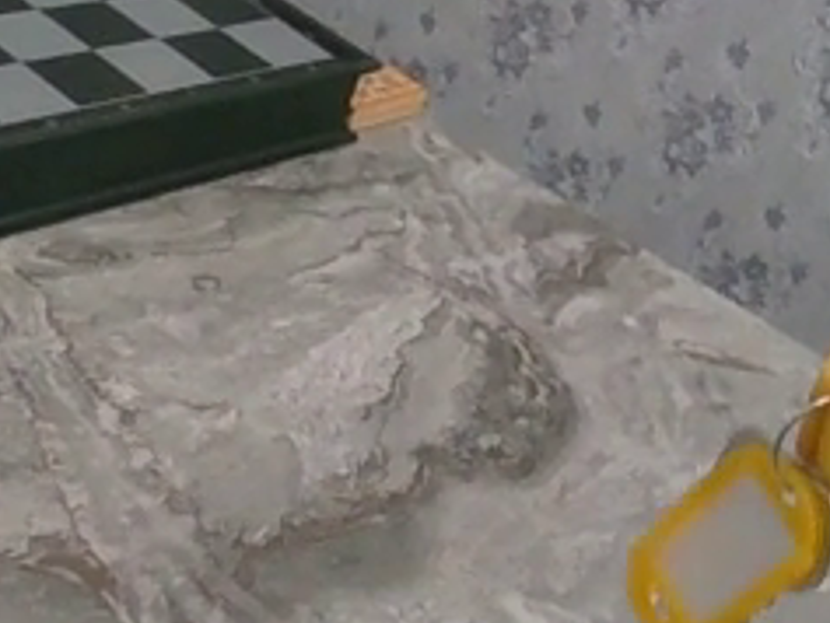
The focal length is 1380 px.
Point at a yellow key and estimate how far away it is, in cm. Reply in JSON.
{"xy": [747, 533], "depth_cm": 20.4}
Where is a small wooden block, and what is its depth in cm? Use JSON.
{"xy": [390, 96], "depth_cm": 71.6}
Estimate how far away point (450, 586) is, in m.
0.466
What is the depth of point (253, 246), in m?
0.598
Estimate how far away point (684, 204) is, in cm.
75.4
